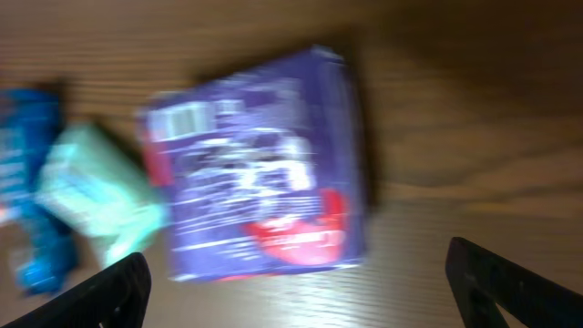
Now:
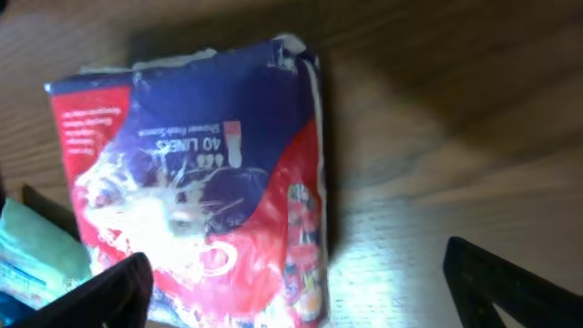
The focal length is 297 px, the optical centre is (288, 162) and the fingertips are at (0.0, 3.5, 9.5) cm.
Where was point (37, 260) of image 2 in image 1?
[100, 179]
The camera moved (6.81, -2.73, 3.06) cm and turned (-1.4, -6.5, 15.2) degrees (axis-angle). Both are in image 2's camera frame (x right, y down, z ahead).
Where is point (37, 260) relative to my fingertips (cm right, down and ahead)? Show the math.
Same point in image 1: (100, 179)
Lens distortion: small
Without the rotation = (100, 179) rotated by (1.4, 6.5, -15.2) degrees = (153, 212)
Parallax in x = 153 − 37 = 116 px
Pixels from centre = 153 − 288 = -135 px
Depth = (focal length × move right − pixels from centre × move ahead) ÷ parallax = (297 × 6.81 − (-135) × 3.06) ÷ 116 = (2022.57 − (-413.1)) ÷ 116 = 2435.67 ÷ 116 = 21.0 cm
Right of the camera ≈ -18.0 cm
Down from the camera ≈ 7.0 cm
From the fingertips = (right, down, depth) − fingertips = (-18.0, 7.0, 21.0) − (0.0, 3.5, 9.5) = (-18.0, 3.5, 11.5) cm
Would closing now pinch that exact spot? no
